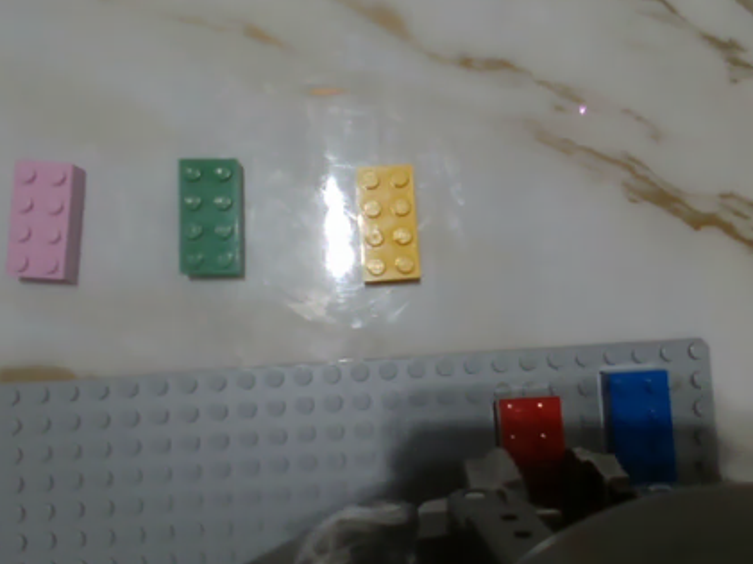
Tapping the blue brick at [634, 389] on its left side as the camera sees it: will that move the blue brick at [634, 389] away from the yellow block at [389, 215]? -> yes
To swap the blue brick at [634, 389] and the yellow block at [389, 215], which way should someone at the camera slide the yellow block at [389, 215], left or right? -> right
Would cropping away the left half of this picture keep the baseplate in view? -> no
